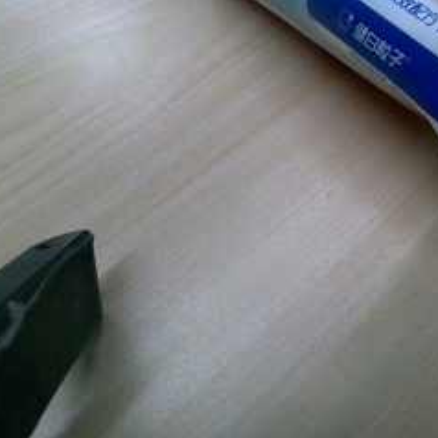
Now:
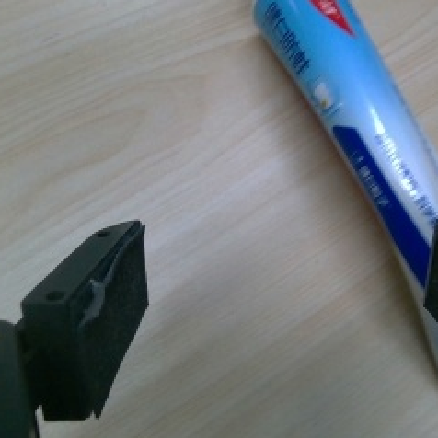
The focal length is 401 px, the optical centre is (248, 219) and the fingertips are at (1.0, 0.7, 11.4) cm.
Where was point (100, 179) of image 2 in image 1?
[30, 143]
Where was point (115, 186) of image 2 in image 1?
[49, 148]
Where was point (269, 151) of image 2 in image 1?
[242, 82]
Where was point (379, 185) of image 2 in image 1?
[386, 39]
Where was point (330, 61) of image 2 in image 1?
out of view
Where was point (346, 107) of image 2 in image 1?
out of view
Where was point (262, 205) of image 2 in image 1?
[242, 140]
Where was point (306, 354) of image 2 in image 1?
[342, 319]
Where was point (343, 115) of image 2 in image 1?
out of view
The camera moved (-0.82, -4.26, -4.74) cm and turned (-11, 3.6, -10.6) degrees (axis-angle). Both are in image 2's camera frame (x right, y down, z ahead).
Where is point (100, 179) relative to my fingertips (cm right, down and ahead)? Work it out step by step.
Same point in image 1: (30, 143)
Lens distortion: small
Corrected for the turn = (30, 143) rotated by (11, -3.6, 10.6) degrees = (7, 8)
Shift in y = 8 − 179 = -171 px
Pixels from centre = 8 − 219 = -211 px
Depth = (focal length × move down − pixels from centre × move ahead) ÷ shift = (401 × (-4.26) − (-211) × (-4.74)) ÷ (-171) = (-1708.26 − 1000.14) ÷ (-171) = -2708.4 ÷ (-171) = 15.8 cm
Right of the camera = (x − centre x) × depth ÷ focal length = (100 − 248) × 15.8 ÷ 401 = -5.8 cm
Down from the camera = (y − centre y) × depth ÷ focal length = (179 − 219) × 15.8 ÷ 401 = -1.6 cm
From the fingertips = (right, down, depth) − fingertips = (-5.8, -1.6, 15.8) − (1.0, 0.7, 11.4) = (-6.8, -2.3, 4.4) cm
Between the fingers? no
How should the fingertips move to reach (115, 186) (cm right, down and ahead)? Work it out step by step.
Same point in image 1: (49, 148)
Lens distortion: small
Corrected for the turn = (49, 148) rotated by (11, -3.6, 10.6) degrees = (28, 18)
Shift in y = 18 − 186 = -168 px
Pixels from centre = 18 − 219 = -201 px
Depth = (focal length × move down − pixels from centre × move ahead) ÷ shift = (401 × (-4.26) − (-201) × (-4.74)) ÷ (-168) = (-1708.26 − 952.74) ÷ (-168) = -2661 ÷ (-168) = 15.8 cm
Right of the camera = (x − centre x) × depth ÷ focal length = (115 − 248) × 15.8 ÷ 401 = -5.2 cm
Down from the camera = (y − centre y) × depth ÷ focal length = (186 − 219) × 15.8 ÷ 401 = -1.3 cm
From the fingertips = (right, down, depth) − fingertips = (-5.2, -1.3, 15.8) − (1.0, 0.7, 11.4) = (-6.2, -2.0, 4.4) cm
Between the fingers? no
